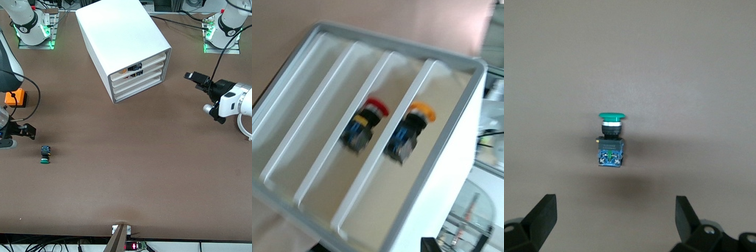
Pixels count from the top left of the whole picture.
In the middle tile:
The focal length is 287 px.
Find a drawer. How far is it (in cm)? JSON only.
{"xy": [325, 120], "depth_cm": 42.0}
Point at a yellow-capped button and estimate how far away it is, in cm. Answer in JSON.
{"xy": [409, 130], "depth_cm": 35.2}
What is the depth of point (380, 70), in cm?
40.3
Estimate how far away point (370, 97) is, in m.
0.409
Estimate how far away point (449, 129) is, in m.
0.327
